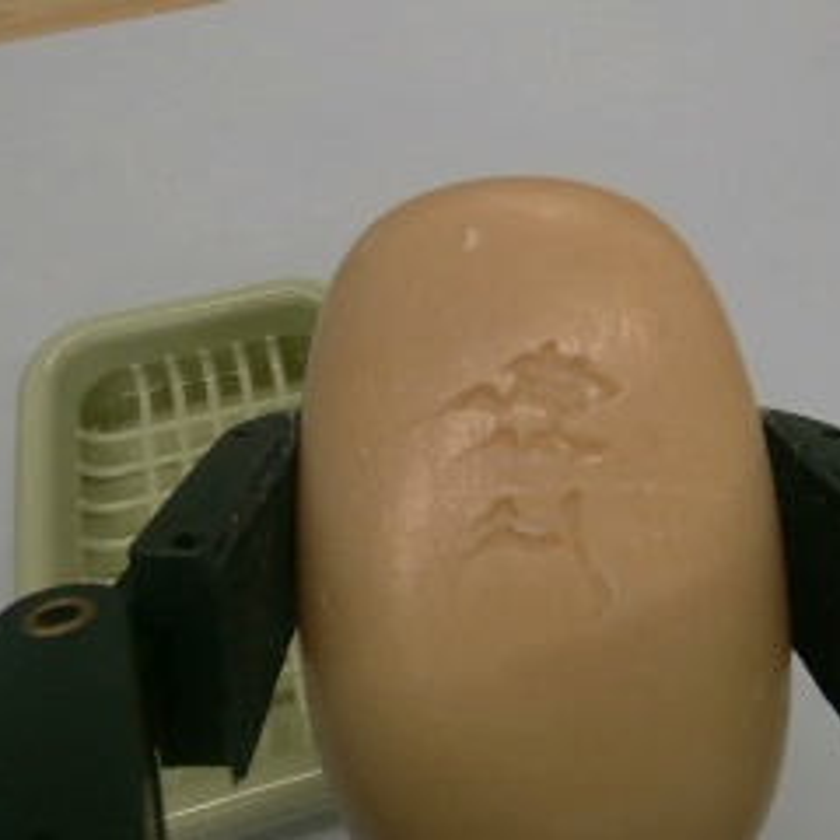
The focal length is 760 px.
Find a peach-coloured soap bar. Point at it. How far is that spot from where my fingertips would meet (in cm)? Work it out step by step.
Where the fingertips would meet: pixel (513, 470), depth: about 11.4 cm
Peach-coloured soap bar: pixel (544, 603), depth: about 7.2 cm
Forward = object depth - fingertip depth = 7.2 - 11.4 = -4.2 cm
Right of the fingertips: about -0.1 cm
Down from the fingertips: about 1.0 cm
Distance = sqrt(forward^2 + right^2 + down^2) = sqrt((-4.2)^2 + (-0.1)^2 + 1.0^2) = 4.3 cm
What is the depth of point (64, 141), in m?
0.269
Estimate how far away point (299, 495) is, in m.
0.085
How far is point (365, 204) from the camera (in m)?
0.256
